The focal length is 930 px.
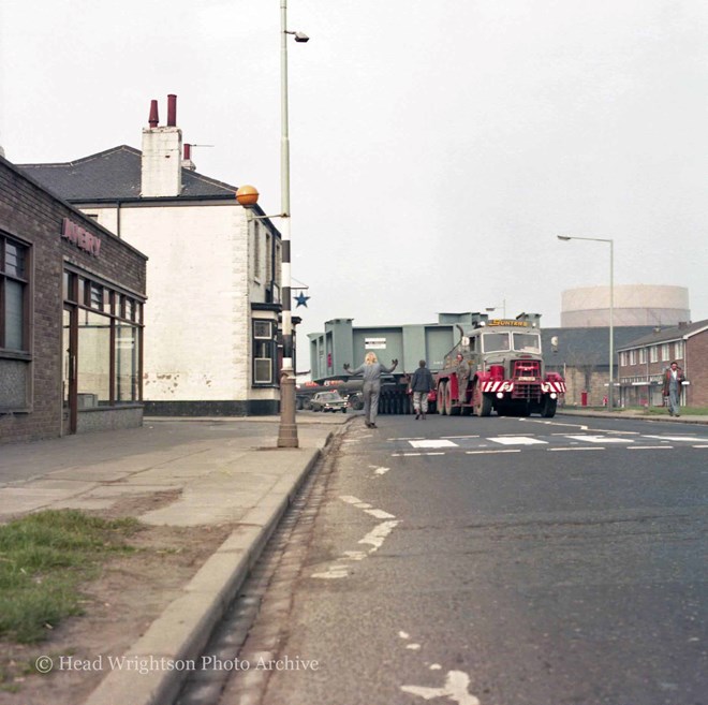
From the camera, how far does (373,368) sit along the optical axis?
2222 cm

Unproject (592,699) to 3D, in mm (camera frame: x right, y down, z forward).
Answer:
(847, 1230, 3287)

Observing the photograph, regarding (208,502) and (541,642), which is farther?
(208,502)

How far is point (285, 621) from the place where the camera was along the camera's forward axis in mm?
4426

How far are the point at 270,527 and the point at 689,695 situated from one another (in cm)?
398

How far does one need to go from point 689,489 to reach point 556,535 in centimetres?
268

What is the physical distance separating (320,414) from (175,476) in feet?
89.3

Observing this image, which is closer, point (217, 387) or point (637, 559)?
point (637, 559)

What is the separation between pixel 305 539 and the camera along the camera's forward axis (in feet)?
22.2

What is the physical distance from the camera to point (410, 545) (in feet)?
20.5

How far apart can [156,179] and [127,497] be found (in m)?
27.3

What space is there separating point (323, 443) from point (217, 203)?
19129 millimetres

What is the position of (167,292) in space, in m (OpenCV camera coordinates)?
(-6.81, -2.20, 33.88)

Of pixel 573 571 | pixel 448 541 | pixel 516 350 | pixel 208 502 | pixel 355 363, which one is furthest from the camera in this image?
pixel 355 363

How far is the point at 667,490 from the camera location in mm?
8469

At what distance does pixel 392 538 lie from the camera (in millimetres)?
6598

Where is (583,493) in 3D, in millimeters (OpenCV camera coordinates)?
(2106, 1292, 8516)

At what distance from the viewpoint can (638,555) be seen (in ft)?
18.5

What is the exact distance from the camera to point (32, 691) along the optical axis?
305cm

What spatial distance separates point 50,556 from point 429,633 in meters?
2.17

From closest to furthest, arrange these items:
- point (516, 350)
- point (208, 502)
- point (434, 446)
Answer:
point (208, 502) < point (434, 446) < point (516, 350)

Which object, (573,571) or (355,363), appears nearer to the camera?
(573,571)

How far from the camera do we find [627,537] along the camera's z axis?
6.27 meters
